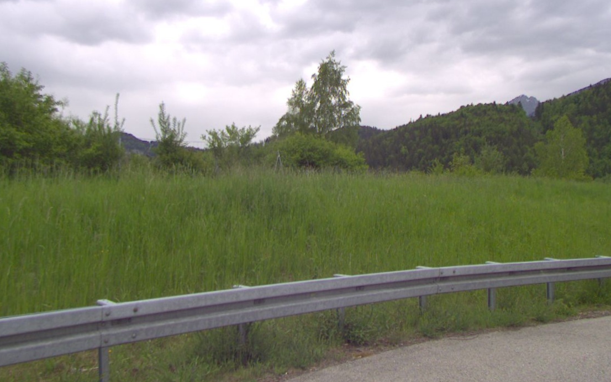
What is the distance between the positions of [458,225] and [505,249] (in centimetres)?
101

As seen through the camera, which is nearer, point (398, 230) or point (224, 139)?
point (398, 230)

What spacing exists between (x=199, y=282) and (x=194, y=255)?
53cm

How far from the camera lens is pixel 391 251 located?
9.02 meters

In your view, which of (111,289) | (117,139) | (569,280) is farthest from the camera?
(117,139)

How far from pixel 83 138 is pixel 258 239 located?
764 cm

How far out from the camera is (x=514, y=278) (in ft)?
23.8

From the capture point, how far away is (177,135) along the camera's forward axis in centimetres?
1660

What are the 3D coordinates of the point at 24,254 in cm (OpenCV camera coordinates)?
(-357, 77, 676)

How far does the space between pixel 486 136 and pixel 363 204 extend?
34350mm

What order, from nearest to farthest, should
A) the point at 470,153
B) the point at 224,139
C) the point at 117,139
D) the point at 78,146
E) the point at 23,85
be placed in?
the point at 23,85 < the point at 78,146 < the point at 117,139 < the point at 224,139 < the point at 470,153

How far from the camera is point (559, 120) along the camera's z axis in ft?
203

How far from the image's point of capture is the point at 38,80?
49.5 feet

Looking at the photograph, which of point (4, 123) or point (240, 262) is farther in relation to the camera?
point (4, 123)

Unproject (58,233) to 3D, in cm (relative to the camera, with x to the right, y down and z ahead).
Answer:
(-312, 52, 676)

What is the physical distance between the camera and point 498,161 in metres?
41.7

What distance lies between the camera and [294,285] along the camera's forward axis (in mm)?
7906

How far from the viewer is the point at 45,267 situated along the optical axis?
620 centimetres

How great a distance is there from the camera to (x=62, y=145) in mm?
14496

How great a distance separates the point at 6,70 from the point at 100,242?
658cm

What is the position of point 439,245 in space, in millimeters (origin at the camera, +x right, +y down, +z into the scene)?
(2514, 989, 10500)

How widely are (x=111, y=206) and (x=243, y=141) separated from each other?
11480 millimetres

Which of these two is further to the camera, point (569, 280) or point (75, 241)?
point (569, 280)
